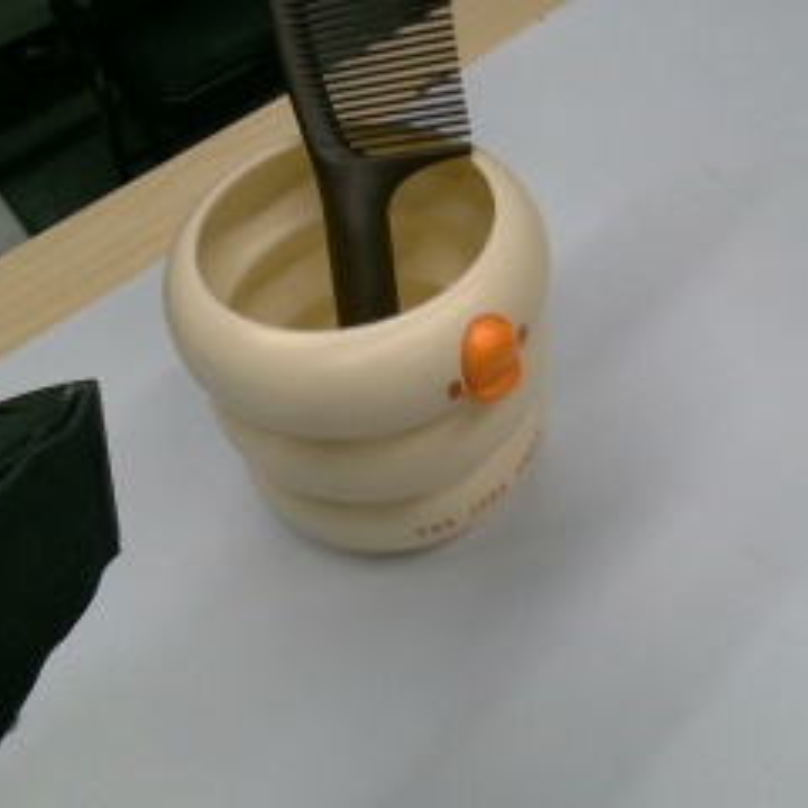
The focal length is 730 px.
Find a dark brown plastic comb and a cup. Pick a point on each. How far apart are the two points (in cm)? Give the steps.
Dark brown plastic comb: pixel (372, 48), depth: about 19.2 cm
Cup: pixel (378, 412), depth: about 17.2 cm
Difference across the image: about 9.6 cm
Depth difference = 19.2 - 17.2 = 2.0 cm
Total distance = sqrt(difference across the image^2 + depth difference^2) = sqrt(9.6^2 + 2.0^2) = 9.8 cm
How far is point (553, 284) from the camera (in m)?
0.296
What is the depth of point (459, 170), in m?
0.203
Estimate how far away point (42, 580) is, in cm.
7.7
